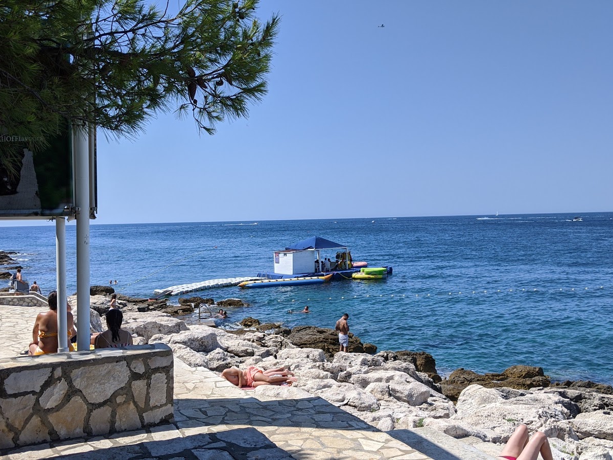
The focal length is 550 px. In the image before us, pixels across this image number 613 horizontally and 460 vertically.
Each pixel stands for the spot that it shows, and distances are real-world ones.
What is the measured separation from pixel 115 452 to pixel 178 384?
2.40 m

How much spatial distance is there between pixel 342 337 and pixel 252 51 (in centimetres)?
1209

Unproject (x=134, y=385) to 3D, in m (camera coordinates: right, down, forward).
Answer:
(-1.48, 1.33, 4.71)

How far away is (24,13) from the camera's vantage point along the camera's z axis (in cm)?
304

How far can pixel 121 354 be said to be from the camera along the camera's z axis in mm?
4658

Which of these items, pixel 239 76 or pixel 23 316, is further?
pixel 23 316

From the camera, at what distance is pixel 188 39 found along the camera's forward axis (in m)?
3.83

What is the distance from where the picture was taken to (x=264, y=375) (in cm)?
839

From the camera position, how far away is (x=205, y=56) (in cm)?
400

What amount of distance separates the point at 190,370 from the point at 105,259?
54643 millimetres

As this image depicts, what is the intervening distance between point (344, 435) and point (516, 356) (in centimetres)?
1288

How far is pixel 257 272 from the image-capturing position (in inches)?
1601

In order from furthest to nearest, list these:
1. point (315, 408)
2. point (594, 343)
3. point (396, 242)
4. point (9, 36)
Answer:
point (396, 242)
point (594, 343)
point (315, 408)
point (9, 36)

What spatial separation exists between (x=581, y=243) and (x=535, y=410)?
62.9m

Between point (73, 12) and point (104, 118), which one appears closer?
point (73, 12)

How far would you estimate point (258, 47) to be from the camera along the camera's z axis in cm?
413

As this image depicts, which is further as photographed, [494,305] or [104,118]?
[494,305]

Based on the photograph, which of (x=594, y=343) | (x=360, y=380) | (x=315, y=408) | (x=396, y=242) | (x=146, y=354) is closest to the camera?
(x=146, y=354)

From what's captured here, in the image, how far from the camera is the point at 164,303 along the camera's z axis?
25733 mm

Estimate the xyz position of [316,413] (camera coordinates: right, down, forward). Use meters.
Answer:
(0.10, 1.87, 5.69)

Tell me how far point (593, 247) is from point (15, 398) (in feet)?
207

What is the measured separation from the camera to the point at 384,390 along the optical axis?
942 cm

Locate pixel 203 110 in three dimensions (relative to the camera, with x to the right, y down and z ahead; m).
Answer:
(-0.81, -0.93, 4.31)
